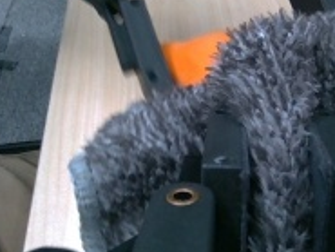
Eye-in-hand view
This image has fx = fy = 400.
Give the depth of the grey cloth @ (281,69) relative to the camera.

Approx. 8.2 centimeters.

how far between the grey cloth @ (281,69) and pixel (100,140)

Approx. 4.2 centimeters.

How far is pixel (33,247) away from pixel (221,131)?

Approx. 17.7 centimeters.

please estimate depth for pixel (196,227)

Approx. 6.1 centimeters.

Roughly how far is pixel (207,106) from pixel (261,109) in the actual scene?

Approx. 1.3 centimeters.

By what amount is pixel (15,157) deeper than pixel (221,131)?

Approx. 30.1 centimeters.

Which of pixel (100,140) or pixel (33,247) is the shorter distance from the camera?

Pixel (100,140).

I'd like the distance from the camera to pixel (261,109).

Approx. 8.2 centimeters.

